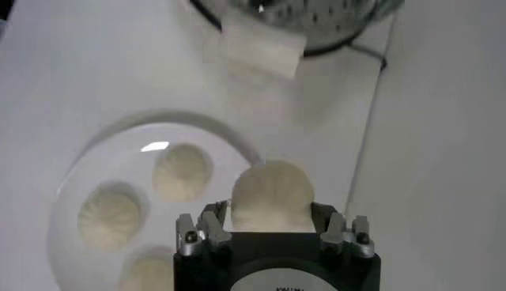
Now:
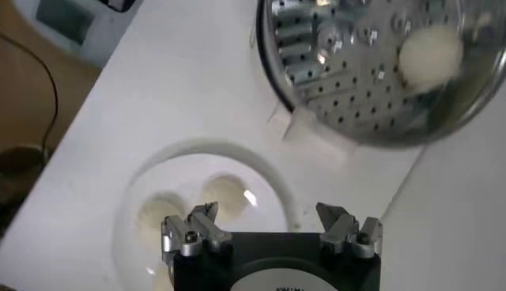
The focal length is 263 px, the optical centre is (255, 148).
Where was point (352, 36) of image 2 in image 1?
out of view
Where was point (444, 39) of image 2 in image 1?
out of view
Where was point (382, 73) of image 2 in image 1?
out of view
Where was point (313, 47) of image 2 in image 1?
out of view
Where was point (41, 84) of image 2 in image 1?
out of view
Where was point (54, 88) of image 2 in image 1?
out of view
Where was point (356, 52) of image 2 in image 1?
out of view
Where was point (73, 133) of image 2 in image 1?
out of view
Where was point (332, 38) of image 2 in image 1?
out of view
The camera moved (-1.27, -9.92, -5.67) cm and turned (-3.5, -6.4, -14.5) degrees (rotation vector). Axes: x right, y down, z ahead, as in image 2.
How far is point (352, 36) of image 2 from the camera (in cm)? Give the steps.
In image 1: out of view, so can't triangulate
Estimated depth ≈ 34.1 cm
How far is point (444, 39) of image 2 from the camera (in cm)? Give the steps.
In image 1: out of view, so can't triangulate
Estimated depth ≈ 31.7 cm
